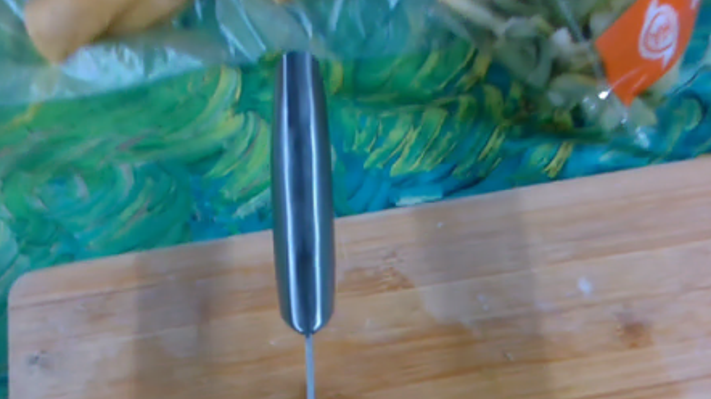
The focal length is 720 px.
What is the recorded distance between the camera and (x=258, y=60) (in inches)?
14.18

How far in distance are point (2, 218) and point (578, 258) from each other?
10.41 inches

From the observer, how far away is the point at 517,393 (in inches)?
11.61

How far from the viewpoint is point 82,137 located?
35.4cm

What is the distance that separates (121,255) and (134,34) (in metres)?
0.118

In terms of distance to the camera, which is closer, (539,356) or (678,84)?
(539,356)

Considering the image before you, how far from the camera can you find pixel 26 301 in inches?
12.53

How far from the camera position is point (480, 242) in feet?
1.041

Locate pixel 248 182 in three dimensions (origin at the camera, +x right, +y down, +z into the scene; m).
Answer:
(-0.051, -0.008, 0.343)

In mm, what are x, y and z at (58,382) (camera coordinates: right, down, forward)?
(-128, 79, 305)

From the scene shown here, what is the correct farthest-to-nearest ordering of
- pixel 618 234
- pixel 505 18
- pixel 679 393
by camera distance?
pixel 505 18 → pixel 618 234 → pixel 679 393

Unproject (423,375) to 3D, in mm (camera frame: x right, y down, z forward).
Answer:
(28, 73, 300)

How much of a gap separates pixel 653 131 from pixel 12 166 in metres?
0.302

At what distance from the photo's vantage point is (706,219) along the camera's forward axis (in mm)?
315

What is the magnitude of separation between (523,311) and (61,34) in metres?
0.260

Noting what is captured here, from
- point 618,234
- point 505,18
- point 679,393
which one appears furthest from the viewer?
point 505,18

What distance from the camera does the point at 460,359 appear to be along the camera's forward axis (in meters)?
0.301

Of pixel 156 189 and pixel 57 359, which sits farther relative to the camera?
pixel 156 189

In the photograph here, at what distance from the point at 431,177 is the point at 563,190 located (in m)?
0.058

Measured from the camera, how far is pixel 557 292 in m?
0.309

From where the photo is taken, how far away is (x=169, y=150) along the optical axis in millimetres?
351

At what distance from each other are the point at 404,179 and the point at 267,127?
0.071 m
